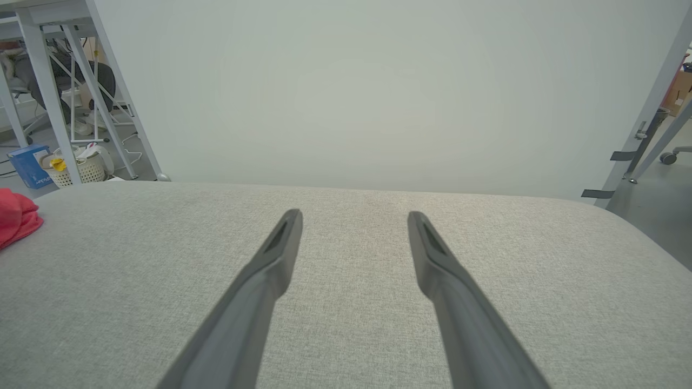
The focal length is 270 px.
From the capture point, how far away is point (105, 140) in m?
1.72

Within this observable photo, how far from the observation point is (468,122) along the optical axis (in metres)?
0.51

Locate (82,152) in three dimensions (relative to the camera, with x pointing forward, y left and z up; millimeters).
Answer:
(1206, 1231, 196)

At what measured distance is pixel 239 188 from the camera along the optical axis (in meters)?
0.45

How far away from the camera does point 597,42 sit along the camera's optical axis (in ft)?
1.34

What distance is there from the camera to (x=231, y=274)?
0.27 m

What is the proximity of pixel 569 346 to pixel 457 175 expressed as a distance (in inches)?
16.00

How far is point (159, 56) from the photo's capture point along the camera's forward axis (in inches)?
22.80

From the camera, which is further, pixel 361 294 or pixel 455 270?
pixel 361 294

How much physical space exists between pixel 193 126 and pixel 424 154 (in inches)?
22.03

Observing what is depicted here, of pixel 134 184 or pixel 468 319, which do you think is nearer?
pixel 468 319

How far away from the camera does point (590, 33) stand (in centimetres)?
40.3

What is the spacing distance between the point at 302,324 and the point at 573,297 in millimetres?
254

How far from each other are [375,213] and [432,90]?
11.20 inches

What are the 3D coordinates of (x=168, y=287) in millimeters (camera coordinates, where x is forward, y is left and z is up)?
(260, 174, -92)

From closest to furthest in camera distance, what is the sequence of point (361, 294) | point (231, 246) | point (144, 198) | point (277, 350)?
point (277, 350) → point (361, 294) → point (231, 246) → point (144, 198)

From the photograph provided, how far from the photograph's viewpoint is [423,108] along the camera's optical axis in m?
0.52
